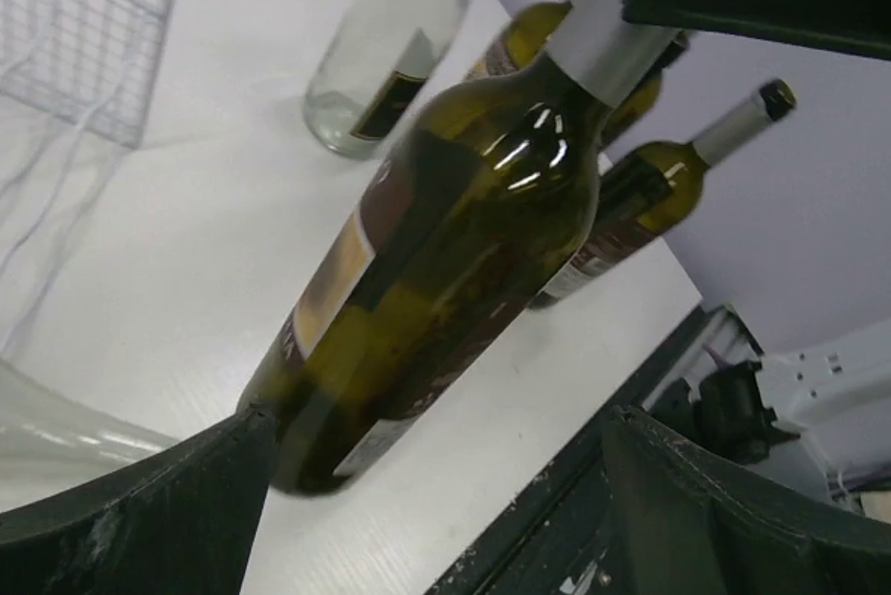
Query: Working leftmost-first in the camera view, which should be grasped before the other, the labelled bottle seen at <396, 33> or the wine bottle seen at <530, 29>?
Result: the labelled bottle
Query: Packing a shelf left to right in the order shown in the photo, does the labelled bottle seen at <396, 33> go in before or after the wine bottle seen at <530, 29>?
Result: before
